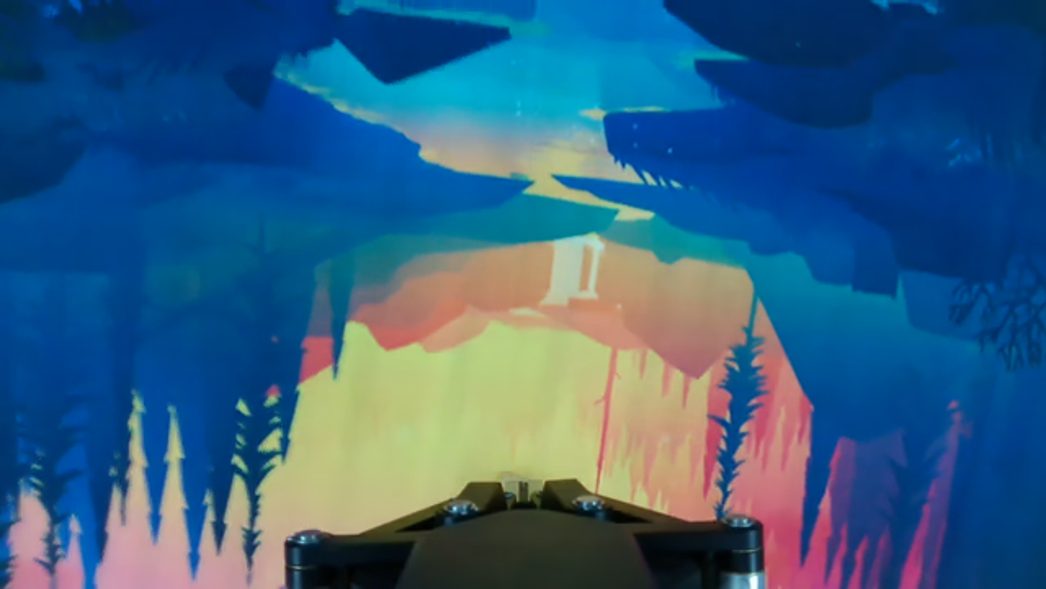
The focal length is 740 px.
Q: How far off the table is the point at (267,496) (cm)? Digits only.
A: 0.0
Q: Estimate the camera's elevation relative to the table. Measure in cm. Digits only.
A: 31.3
